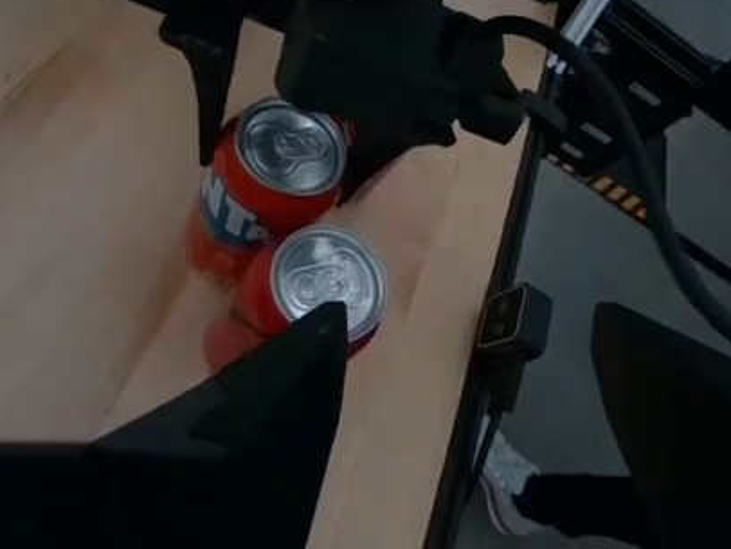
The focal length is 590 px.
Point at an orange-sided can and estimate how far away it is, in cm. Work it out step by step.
Location: (321, 269)
Endpoints: (233, 302), (386, 284)
Apparent size = sqrt((386 - 233)**2 + (302 - 284)**2) = 154 px
Real size ~ 6.9 cm
Distance from the camera = focal length * real size / apparent size = 590 * 6.9 / 154 = 26.4 cm
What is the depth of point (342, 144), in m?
0.287
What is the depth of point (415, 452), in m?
0.374
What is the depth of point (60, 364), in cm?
30.1
